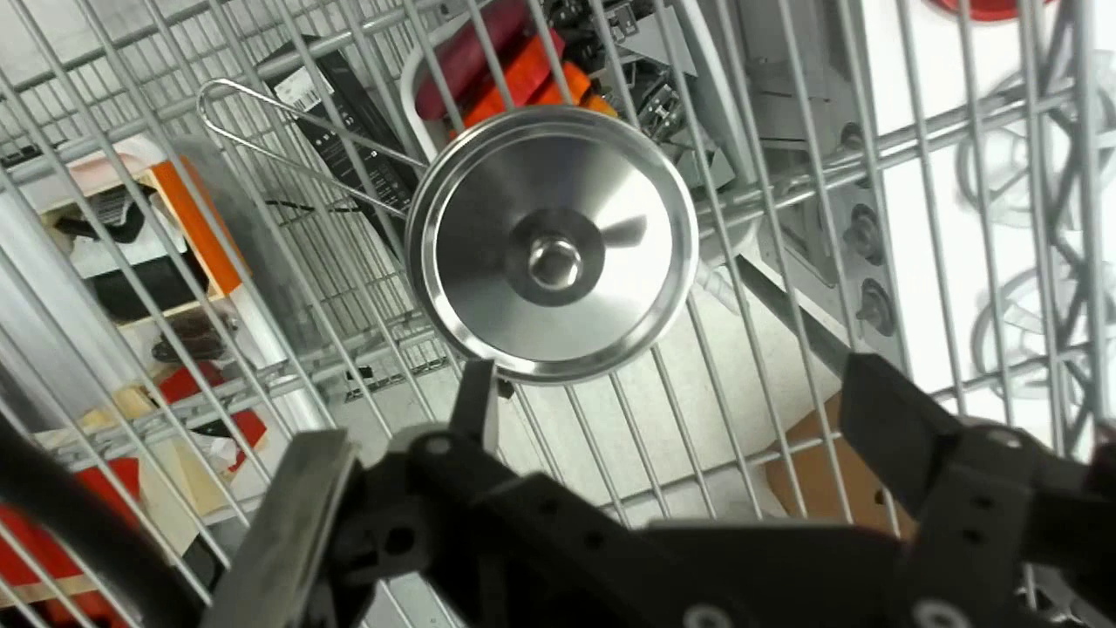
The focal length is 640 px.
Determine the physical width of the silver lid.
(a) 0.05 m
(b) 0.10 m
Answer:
b
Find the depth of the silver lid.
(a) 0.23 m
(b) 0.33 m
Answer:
a
